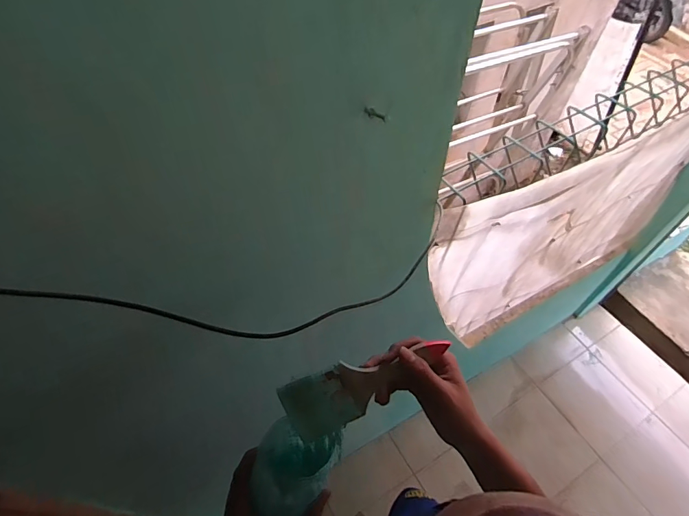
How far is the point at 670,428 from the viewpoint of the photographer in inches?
73.29

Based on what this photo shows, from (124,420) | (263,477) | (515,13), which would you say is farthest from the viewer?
(515,13)

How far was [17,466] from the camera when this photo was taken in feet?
1.93

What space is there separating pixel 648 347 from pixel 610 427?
0.47 m

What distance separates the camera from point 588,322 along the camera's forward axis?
2.31 metres

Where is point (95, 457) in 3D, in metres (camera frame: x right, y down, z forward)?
(-0.439, 0.351, 0.715)

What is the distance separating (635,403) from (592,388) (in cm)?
18.5

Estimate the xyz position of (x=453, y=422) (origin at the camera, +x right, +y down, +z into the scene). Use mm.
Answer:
(122, 183, 453)

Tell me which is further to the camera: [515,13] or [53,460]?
[515,13]

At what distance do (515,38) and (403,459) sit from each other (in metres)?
1.96

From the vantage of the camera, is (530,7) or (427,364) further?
(530,7)

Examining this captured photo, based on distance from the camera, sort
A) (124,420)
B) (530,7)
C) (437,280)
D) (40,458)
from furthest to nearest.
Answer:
(530,7), (437,280), (124,420), (40,458)

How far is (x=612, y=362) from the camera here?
216.1 centimetres

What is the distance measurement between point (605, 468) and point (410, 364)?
1.85 m

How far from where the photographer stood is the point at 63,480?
2.180 feet

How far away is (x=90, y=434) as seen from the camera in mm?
702

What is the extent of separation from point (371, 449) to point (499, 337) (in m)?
0.83

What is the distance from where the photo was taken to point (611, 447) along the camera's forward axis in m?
1.94

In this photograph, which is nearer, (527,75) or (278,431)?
(278,431)

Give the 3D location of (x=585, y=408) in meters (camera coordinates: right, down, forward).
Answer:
(1.225, 0.765, 2.066)

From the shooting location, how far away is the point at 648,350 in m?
2.07

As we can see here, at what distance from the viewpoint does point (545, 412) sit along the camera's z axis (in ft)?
6.25

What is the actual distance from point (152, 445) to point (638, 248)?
2016mm
